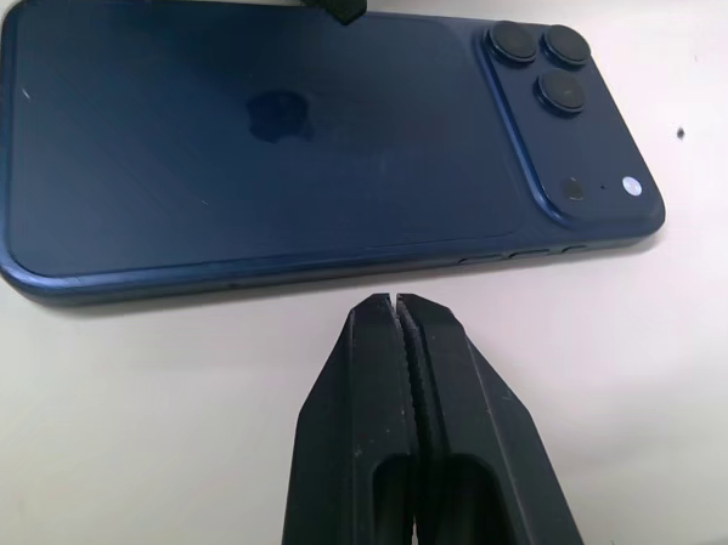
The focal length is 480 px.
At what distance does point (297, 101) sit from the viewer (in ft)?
0.390

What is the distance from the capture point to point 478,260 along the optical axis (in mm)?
124

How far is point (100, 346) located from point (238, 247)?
35 millimetres

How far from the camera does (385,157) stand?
0.121 meters

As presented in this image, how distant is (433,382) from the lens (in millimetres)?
66

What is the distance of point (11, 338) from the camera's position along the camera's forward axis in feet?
0.307

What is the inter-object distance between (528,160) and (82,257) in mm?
117

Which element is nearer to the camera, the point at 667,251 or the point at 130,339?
the point at 130,339

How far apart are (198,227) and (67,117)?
4.0 cm

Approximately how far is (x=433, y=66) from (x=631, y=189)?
0.069m

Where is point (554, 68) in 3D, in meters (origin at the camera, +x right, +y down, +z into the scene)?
(0.062, -0.066, 0.156)

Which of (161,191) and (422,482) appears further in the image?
(161,191)

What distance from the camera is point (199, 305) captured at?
104 mm

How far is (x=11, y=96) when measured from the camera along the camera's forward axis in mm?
107

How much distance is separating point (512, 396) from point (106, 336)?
0.080 metres

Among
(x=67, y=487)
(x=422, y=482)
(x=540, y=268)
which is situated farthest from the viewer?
(x=540, y=268)

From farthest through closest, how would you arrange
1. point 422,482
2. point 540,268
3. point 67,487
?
point 540,268 > point 67,487 > point 422,482

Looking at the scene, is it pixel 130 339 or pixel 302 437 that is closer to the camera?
pixel 302 437

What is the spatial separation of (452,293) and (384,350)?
53 mm

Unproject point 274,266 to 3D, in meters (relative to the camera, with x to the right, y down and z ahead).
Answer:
(-0.019, -0.001, 0.104)

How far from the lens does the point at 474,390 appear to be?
65mm

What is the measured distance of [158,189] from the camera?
0.103m

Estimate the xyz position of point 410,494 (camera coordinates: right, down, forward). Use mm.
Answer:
(6, 28, 60)
